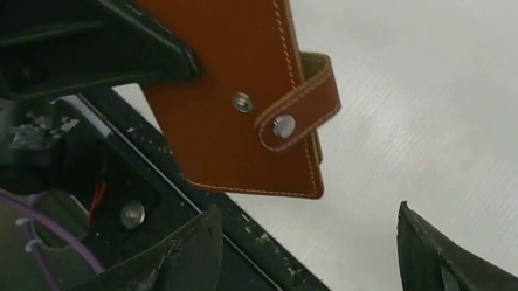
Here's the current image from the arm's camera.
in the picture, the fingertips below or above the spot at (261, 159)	below
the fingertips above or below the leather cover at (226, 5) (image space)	below
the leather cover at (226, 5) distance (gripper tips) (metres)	0.078
